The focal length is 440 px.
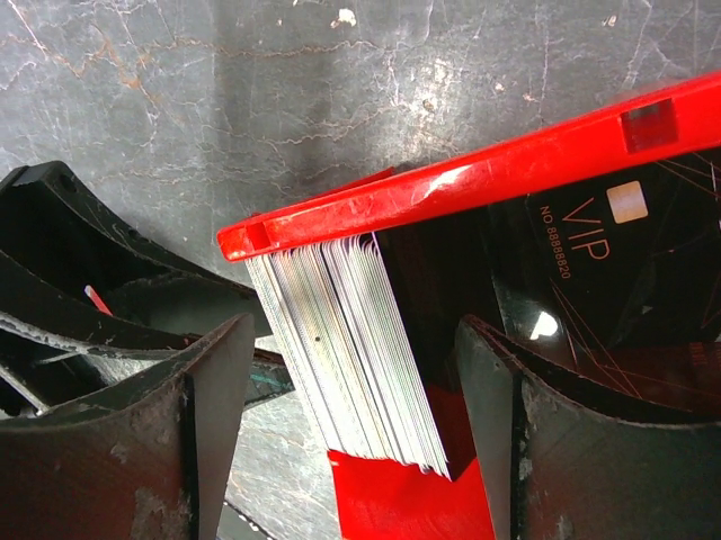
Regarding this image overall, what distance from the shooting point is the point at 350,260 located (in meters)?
0.12

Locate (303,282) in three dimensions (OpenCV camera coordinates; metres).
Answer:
(-0.017, 0.004, 0.138)

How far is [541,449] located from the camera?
0.08 metres

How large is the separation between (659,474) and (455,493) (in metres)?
0.11

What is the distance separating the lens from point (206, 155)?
8.94 inches

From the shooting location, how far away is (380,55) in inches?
6.48

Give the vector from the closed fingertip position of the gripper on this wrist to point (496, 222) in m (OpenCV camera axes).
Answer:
(0.050, -0.035, 0.005)

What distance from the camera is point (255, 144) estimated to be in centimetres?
20.9

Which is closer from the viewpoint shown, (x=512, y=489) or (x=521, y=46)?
(x=512, y=489)

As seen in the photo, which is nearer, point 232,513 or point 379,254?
point 379,254

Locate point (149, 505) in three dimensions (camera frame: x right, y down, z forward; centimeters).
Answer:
(-3.6, 4.0, 7.5)

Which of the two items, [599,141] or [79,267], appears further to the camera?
[79,267]

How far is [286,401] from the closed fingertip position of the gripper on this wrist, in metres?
0.14

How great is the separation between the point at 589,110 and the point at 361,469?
14.5 centimetres

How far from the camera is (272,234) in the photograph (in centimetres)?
11.8

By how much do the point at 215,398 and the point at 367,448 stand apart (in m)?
0.06

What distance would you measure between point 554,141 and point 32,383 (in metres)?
0.16

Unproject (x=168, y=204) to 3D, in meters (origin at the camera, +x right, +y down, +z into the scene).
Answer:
(-0.111, -0.039, 0.257)

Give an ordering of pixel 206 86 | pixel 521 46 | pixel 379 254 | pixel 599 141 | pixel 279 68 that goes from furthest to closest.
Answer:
1. pixel 206 86
2. pixel 279 68
3. pixel 521 46
4. pixel 379 254
5. pixel 599 141

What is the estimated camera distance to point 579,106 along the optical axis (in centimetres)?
13.9

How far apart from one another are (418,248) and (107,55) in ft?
0.72

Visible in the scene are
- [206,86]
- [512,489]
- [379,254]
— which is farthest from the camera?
[206,86]

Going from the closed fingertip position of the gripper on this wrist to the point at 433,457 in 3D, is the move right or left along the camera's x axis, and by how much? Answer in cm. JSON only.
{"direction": "right", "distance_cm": 2.5}

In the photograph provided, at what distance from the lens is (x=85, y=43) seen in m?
0.24

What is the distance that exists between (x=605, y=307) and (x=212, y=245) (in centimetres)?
19.8

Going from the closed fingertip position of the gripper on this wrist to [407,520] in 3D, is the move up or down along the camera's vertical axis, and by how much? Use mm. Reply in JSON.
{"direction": "down", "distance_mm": 67}

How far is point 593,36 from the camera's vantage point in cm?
13.1
